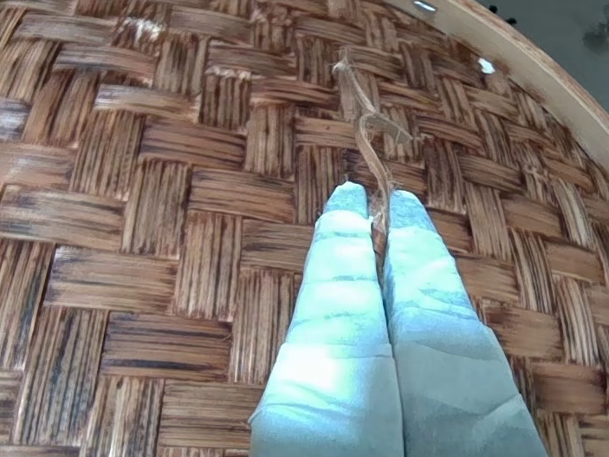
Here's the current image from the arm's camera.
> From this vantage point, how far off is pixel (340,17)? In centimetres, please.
about 17.8cm
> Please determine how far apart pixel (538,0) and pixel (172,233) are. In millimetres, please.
about 508mm
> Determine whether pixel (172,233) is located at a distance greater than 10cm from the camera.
yep
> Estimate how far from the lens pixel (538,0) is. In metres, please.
about 0.513m
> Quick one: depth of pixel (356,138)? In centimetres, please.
about 15.2cm
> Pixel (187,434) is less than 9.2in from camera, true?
yep
